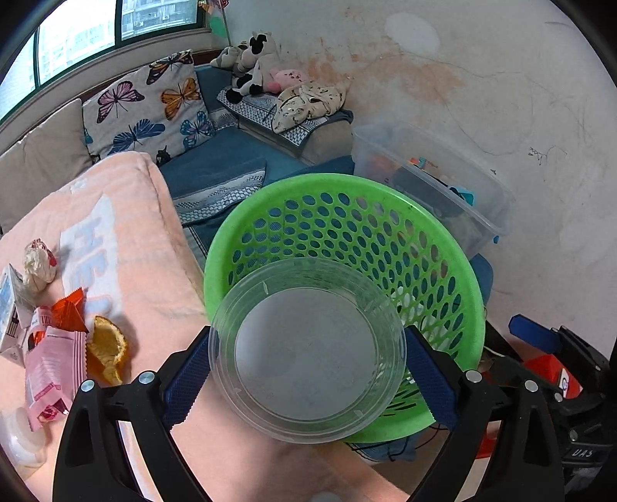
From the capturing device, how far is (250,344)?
0.102 m

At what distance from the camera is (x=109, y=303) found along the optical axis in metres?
0.152

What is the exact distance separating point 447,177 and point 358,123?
16.09 inches

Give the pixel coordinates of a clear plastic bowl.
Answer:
(304, 301)

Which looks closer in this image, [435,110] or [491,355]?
[435,110]

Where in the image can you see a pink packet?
(50,370)

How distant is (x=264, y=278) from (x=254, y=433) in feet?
0.326

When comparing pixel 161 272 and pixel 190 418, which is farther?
pixel 161 272

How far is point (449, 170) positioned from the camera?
2.082 ft

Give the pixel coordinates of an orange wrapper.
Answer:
(69, 312)

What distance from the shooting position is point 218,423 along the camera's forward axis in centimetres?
11.9

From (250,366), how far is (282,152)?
943mm

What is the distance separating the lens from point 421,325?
276 mm

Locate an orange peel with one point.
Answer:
(108, 351)

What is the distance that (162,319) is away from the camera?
0.506 ft

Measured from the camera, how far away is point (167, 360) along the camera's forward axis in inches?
2.99

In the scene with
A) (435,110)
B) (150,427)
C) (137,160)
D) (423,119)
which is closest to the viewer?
(150,427)

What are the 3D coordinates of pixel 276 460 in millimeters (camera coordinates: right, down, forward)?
(-19, 122, 109)

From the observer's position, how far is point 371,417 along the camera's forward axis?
0.287ft

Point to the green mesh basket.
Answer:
(347,185)

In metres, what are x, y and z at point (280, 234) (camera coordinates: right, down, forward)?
(-0.032, -0.033, 0.280)

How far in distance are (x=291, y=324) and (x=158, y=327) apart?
0.116 metres

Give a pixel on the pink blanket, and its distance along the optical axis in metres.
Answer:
(127, 239), 0.194 metres
